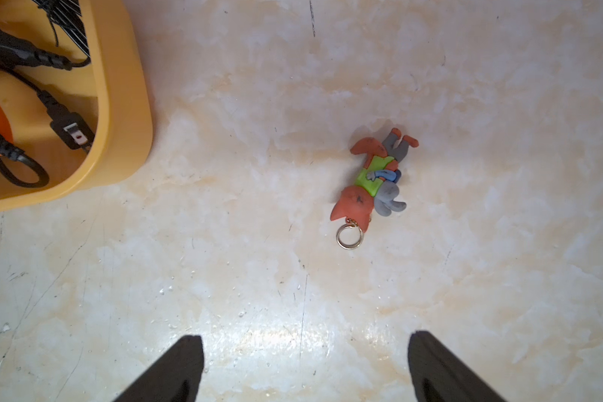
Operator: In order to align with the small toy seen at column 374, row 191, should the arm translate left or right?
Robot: Right.
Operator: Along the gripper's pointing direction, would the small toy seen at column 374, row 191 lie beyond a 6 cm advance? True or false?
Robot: True.
